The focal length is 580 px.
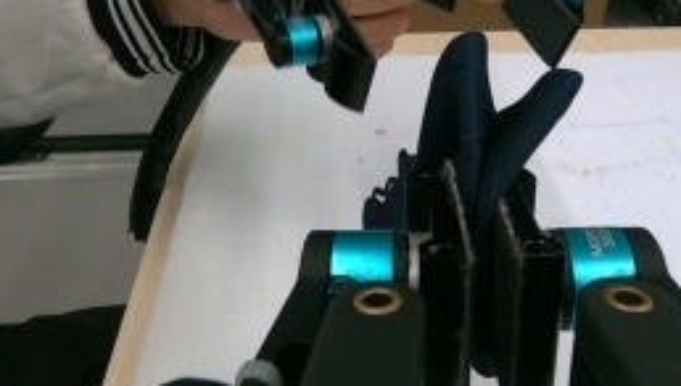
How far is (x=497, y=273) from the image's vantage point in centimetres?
8.7

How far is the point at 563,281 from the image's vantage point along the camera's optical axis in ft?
0.255

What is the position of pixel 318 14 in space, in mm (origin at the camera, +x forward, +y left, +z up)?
(178, 6, 55)

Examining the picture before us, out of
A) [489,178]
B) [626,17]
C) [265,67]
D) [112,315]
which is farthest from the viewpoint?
[626,17]

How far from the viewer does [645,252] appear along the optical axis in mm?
79

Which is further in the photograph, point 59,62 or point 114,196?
point 114,196

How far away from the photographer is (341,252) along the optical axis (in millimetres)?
86

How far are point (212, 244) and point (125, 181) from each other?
3.998 ft

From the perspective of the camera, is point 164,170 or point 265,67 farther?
point 265,67

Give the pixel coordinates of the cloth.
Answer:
(481, 130)

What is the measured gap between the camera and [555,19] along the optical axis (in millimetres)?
210

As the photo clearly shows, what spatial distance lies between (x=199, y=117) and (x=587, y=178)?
316mm

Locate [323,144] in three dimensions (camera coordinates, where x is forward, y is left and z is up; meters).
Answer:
(0.456, 0.012, 0.038)

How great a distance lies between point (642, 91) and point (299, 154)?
0.319 meters

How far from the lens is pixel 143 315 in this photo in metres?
0.340

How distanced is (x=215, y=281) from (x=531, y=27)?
0.232 metres

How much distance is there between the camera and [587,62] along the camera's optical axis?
0.544 m

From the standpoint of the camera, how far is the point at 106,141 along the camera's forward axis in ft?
5.192
